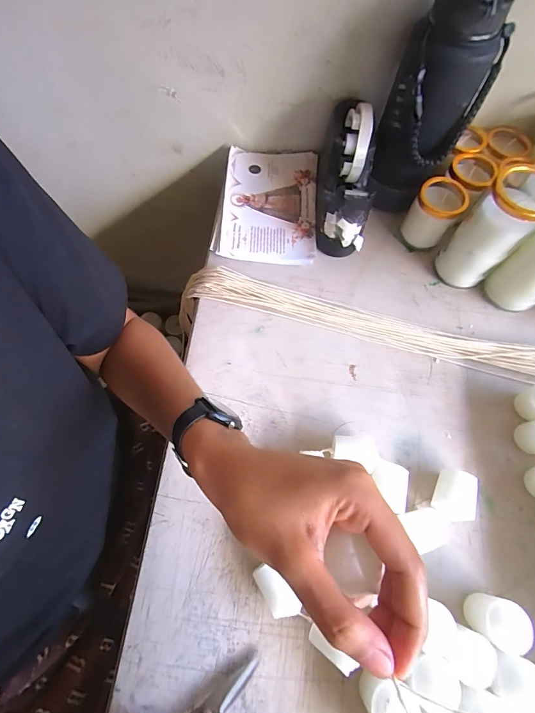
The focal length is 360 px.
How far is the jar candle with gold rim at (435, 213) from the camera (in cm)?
48.3
